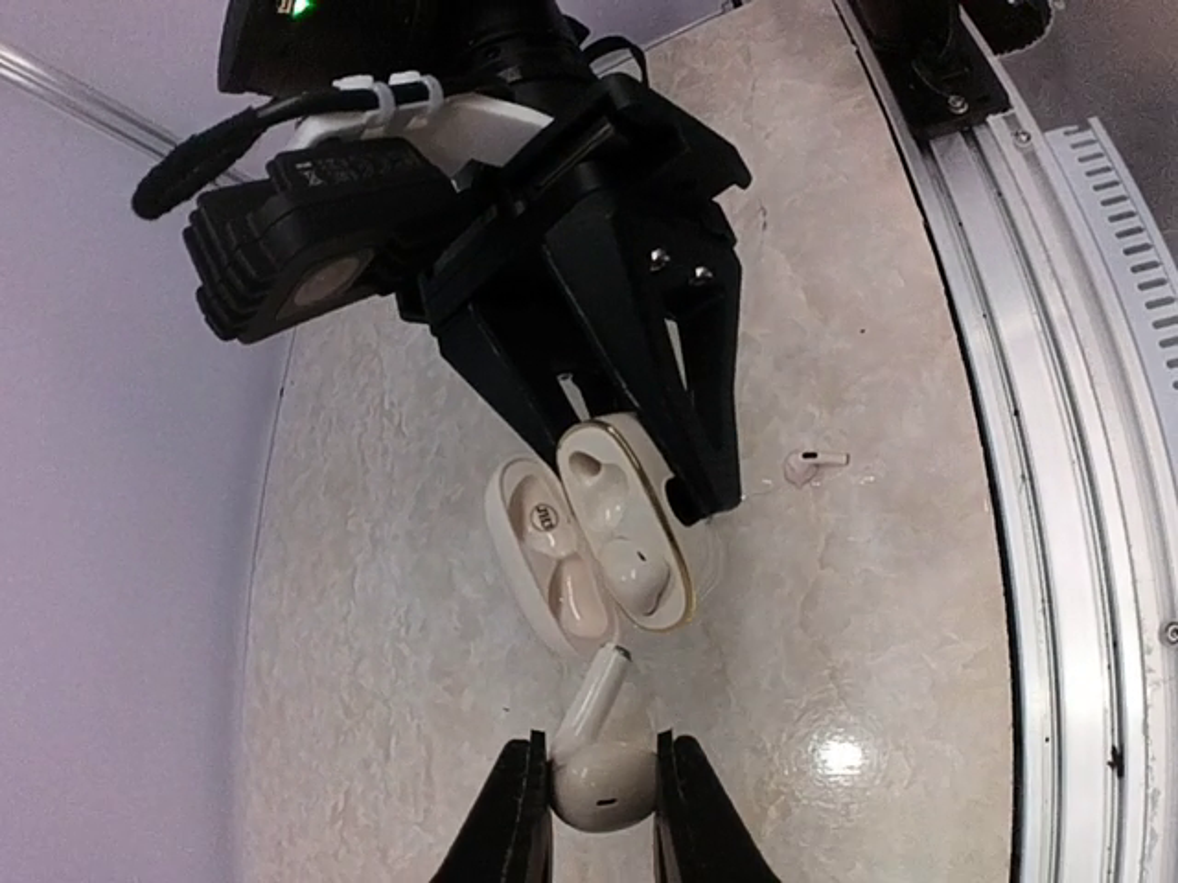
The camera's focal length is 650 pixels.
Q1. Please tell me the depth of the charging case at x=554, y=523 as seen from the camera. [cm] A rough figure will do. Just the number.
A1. 16

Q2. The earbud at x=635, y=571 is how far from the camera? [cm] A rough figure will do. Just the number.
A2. 14

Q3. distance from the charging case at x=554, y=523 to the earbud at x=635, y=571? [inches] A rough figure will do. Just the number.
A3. 1

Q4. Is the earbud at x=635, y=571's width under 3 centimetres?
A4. Yep.

